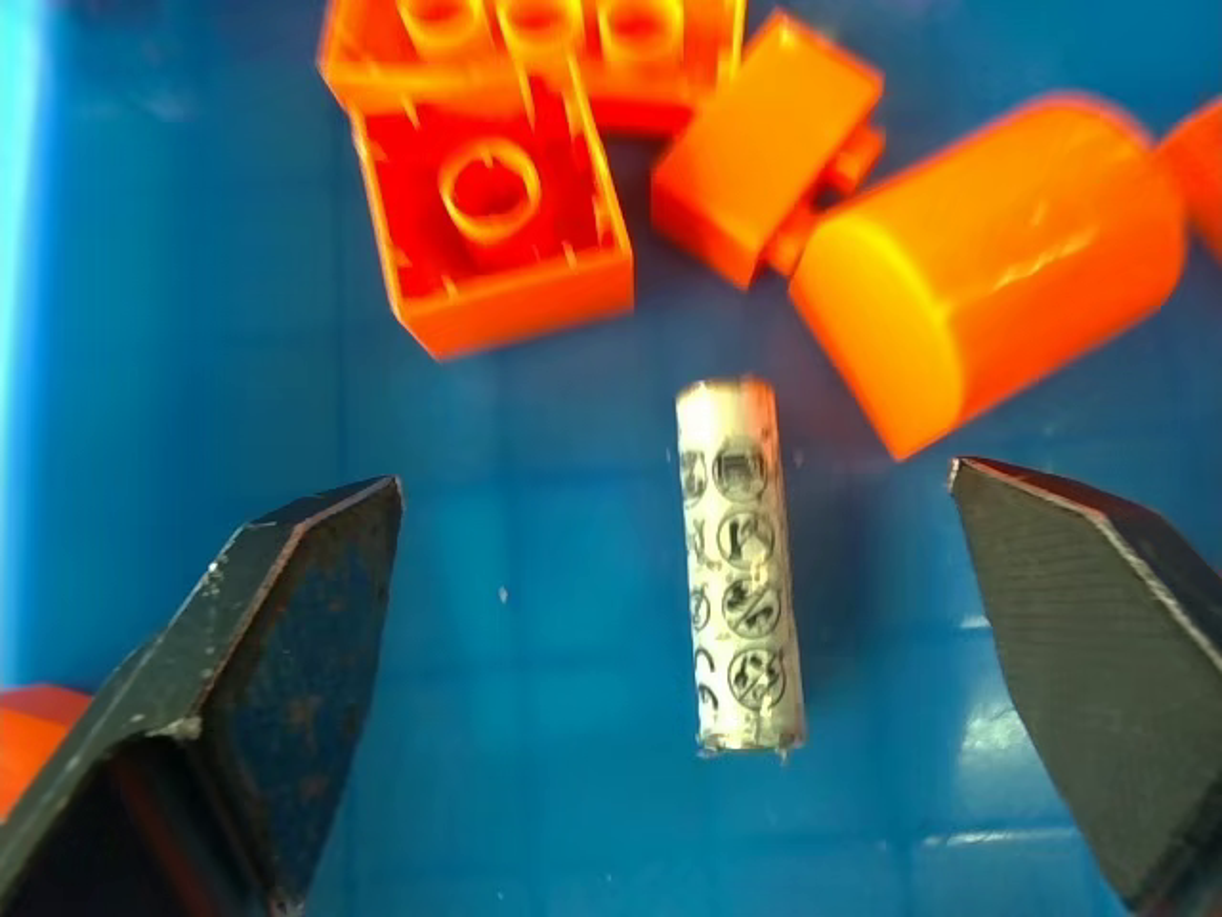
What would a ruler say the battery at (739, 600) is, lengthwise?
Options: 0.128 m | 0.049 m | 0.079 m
0.049 m
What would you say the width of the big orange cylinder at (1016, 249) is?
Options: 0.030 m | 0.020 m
0.030 m
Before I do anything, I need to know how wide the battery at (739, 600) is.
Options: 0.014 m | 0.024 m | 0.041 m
0.014 m
